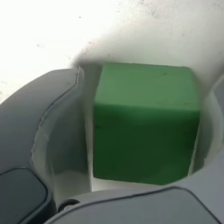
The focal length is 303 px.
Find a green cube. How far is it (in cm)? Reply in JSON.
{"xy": [144, 122], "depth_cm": 11.5}
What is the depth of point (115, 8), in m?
0.134
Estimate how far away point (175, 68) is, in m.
0.141
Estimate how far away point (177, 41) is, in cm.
13.7
